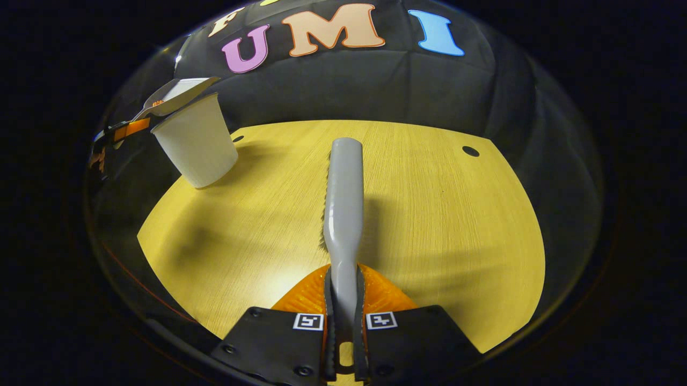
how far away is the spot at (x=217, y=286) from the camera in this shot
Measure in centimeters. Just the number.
15.7

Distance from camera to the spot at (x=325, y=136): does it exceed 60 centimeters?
No

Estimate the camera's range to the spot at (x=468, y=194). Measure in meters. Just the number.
0.202

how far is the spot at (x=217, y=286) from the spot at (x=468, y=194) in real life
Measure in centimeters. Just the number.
36.0

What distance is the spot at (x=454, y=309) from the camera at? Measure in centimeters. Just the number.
11.7

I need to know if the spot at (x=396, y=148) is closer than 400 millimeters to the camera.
Yes

